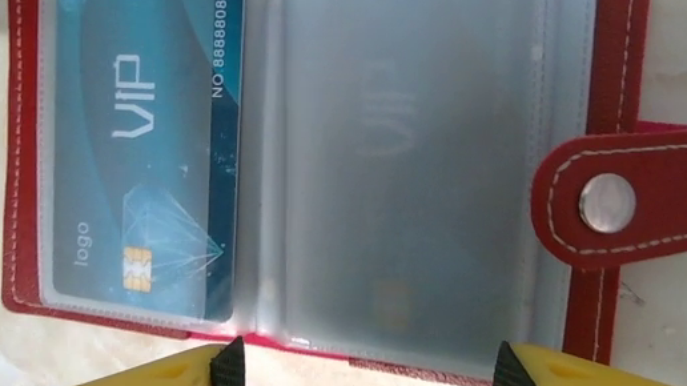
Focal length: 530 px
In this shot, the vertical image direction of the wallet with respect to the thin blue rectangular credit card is down.
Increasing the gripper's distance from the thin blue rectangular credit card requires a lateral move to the right.
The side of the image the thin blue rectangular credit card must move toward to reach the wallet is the right.
